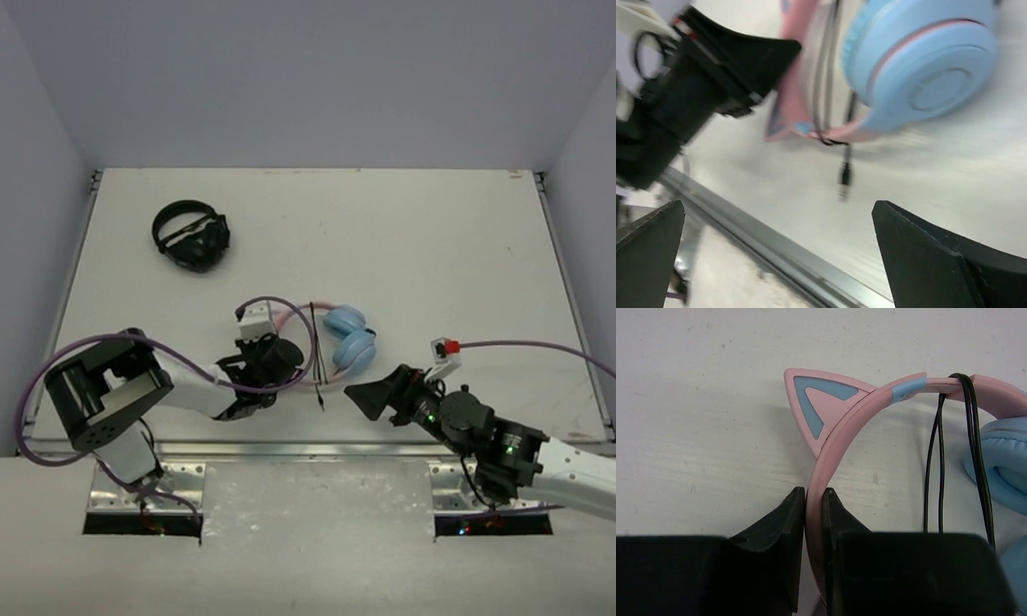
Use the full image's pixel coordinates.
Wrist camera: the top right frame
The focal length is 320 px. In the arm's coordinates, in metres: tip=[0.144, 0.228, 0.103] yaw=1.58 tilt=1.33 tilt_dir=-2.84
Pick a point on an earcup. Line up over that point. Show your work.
Earcup: at (923, 44)
Going straight down, the gripper lands at: (910, 230)
Gap right in the picture ≈ 0.064 m
Gap up in the picture ≈ 0.073 m
Picture right, in the arm's axes = (cos(yaw), sin(yaw)) = (cos(1.58), sin(1.58)) = (-0.009, 1.000)
Picture up, in the arm's axes = (-sin(yaw), cos(yaw)) = (-1.000, -0.009)
Move = gap right * picture right + gap up * picture up = 0.064 * (-0.009, 1.000) + 0.073 * (-1.000, -0.009) = (-0.074, 0.063) m
Goal = tip + move = (0.144, 0.228) + (-0.074, 0.063) = (0.070, 0.291) m
Distance to move = sqrt((-0.074)^2 + 0.063^2) = 0.097 m
Lined up before the move (within 0.02 m)? 0.097 >= 0.02, so no
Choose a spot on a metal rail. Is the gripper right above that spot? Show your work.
Metal rail: at (785, 263)
Going straight down, the gripper lands at: (910, 230)
Gap right in the picture ≈ -0.131 m
Gap up in the picture ≈ -0.017 m
Picture right, in the arm's axes = (cos(yaw), sin(yaw)) = (cos(1.58), sin(1.58)) = (-0.009, 1.000)
Picture up, in the arm's axes = (-sin(yaw), cos(yaw)) = (-1.000, -0.009)
Move = gap right * picture right + gap up * picture up = -0.131 * (-0.009, 1.000) + (-0.017) * (-1.000, -0.009) = (0.018, -0.131) m
Goal = tip + move = (0.144, 0.228) + (0.018, -0.131) = (0.162, 0.097) m
Distance to move = sqrt(0.018^2 + (-0.131)^2) = 0.132 m
Lined up (within 0.02 m)? 0.132 >= 0.02, so no
